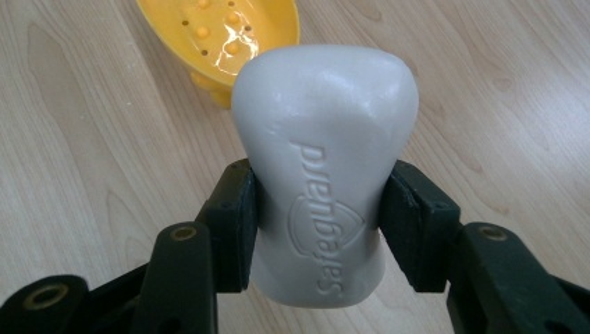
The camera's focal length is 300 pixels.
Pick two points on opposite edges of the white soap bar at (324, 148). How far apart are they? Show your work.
Actual span ≈ 7.9 cm
Endpoints: (324, 46), (324, 306)
Span in the image = 306 − 46 = 260 px
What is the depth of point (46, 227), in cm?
17.6
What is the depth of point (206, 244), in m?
0.064
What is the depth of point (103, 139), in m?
0.190
